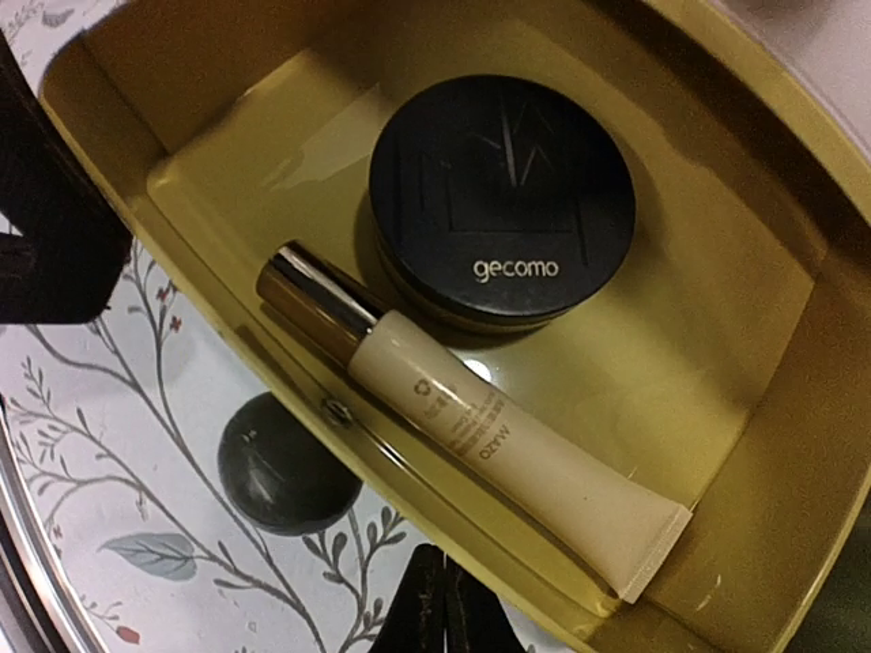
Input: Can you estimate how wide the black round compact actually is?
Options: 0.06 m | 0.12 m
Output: 0.06 m
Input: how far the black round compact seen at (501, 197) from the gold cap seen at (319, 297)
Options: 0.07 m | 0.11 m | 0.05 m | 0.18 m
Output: 0.05 m
